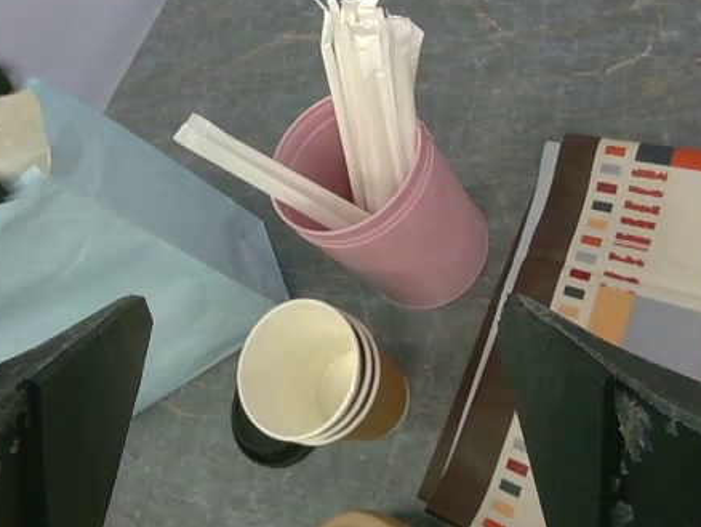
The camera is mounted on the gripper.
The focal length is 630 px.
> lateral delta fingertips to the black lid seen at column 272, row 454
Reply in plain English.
The sideways correction needed to align the end effector with the black lid seen at column 272, row 454 is 1.7 in to the left.
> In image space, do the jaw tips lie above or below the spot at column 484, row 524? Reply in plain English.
In the photo, the jaw tips are above the spot at column 484, row 524.
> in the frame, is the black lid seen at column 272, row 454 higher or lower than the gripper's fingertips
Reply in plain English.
The black lid seen at column 272, row 454 is lower in the frame.
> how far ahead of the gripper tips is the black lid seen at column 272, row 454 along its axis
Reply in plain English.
Only counting the approach direction, the black lid seen at column 272, row 454 is forward of the fingertip plane by 4.1 in.
